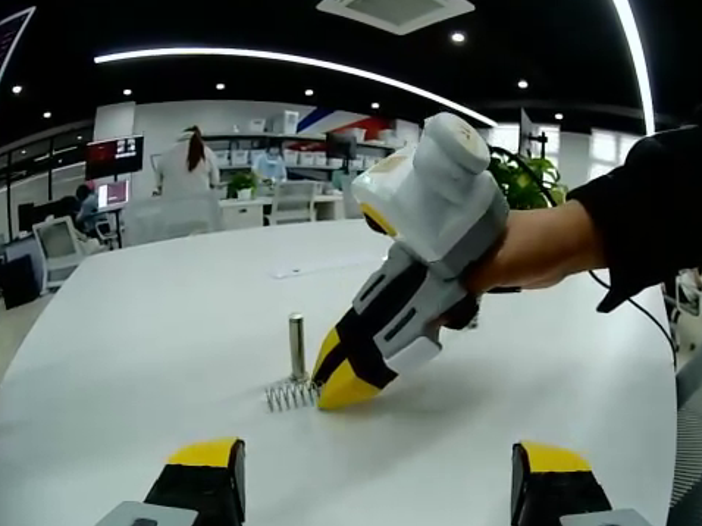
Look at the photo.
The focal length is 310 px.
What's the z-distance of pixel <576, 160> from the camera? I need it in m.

4.246

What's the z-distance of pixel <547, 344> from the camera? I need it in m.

0.300

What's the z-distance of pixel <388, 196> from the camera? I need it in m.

0.154

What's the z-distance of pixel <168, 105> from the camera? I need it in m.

4.283

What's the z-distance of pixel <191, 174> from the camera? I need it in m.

2.072

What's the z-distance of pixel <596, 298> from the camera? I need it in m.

0.456

